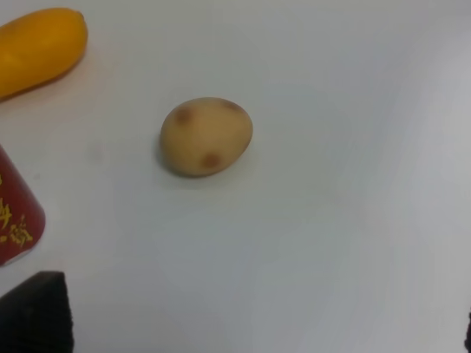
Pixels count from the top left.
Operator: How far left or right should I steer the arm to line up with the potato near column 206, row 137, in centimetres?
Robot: Probably 3.8 cm left.
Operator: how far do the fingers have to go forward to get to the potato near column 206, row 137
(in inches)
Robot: Something like 11.5 in.
